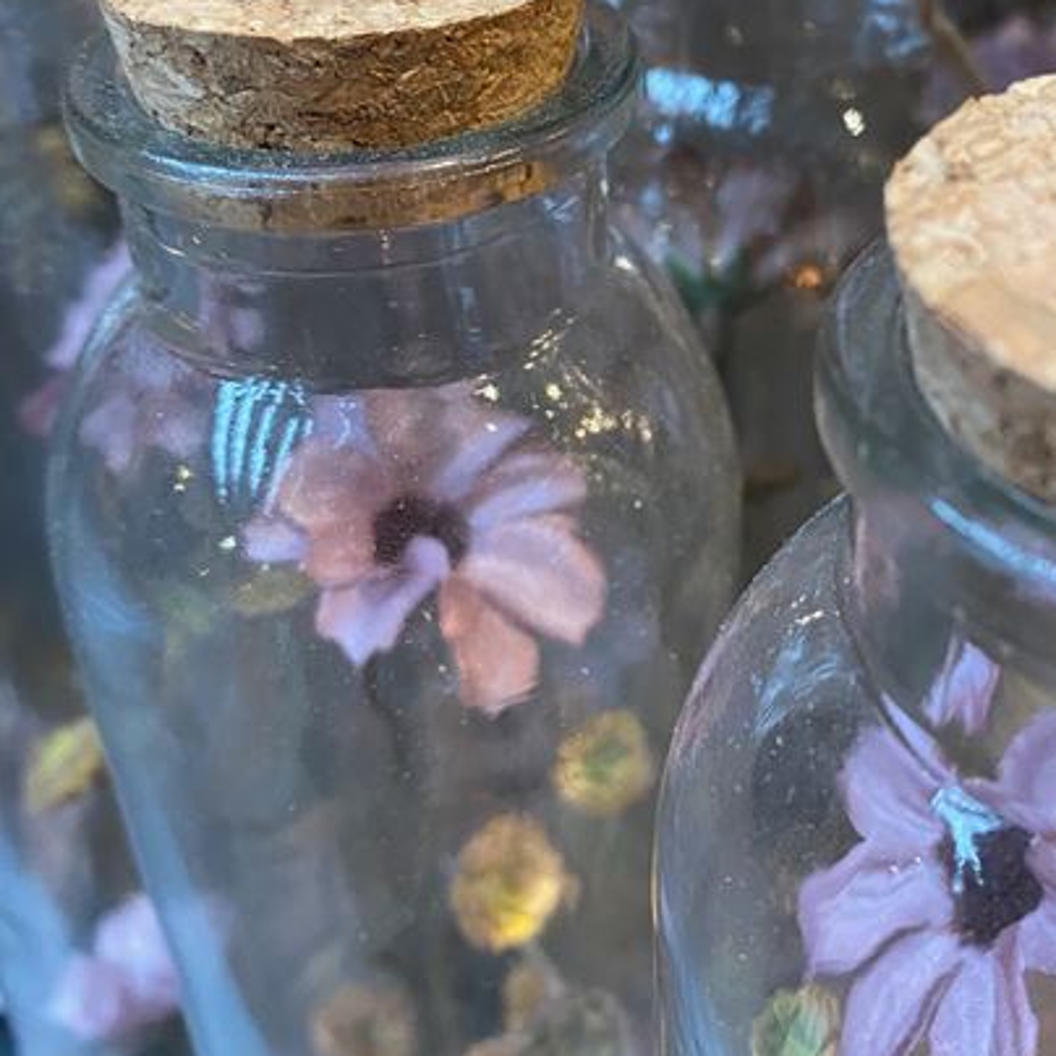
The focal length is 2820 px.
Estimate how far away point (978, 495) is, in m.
0.180
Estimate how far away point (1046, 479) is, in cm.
17.6
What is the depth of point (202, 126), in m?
0.224
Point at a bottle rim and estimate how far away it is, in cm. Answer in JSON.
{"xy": [354, 176], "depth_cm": 22.1}
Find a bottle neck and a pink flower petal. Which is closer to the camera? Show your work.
Bottle neck: at (369, 286), depth ≈ 24.0 cm
Pink flower petal: at (989, 1046), depth ≈ 21.8 cm
Comparison: 21.8 < 24.0
Answer: pink flower petal
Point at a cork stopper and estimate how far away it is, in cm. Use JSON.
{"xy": [346, 19], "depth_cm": 22.0}
